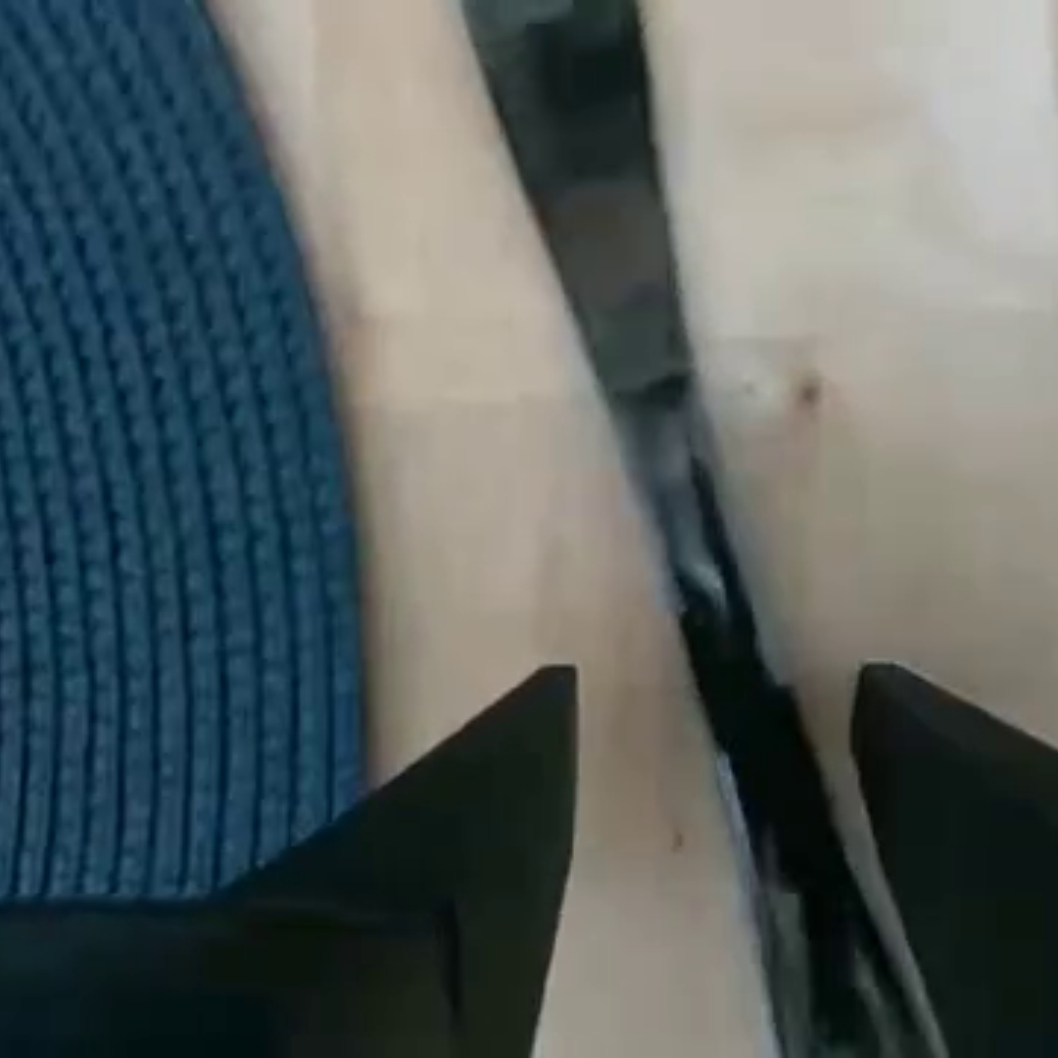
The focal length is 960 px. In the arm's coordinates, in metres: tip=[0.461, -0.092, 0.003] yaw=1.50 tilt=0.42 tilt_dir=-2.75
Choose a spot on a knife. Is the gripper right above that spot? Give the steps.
Knife: at (653, 412)
Going straight down, the gripper lands at: (718, 693)
Error right in the image ≈ -0.007 m
Error up in the image ≈ 0.033 m
Image right, in the arm's axes = (cos(yaw), sin(yaw)) = (cos(1.50), sin(1.50)) = (0.071, 0.997)
Image up, in the arm's axes = (-sin(yaw), cos(yaw)) = (-0.997, 0.071)
Move = error right * image right + error up * image up = -0.007 * (0.071, 0.997) + 0.033 * (-0.997, 0.071) = (-0.033, -0.005) m
Target = tip + move = (0.461, -0.092) + (-0.033, -0.005) = (0.428, -0.097) m
Length of the move = sqrt((-0.033)^2 + (-0.005)^2) = 0.033 m
Lined up (within 0.02 m)? 0.033 >= 0.02, so no
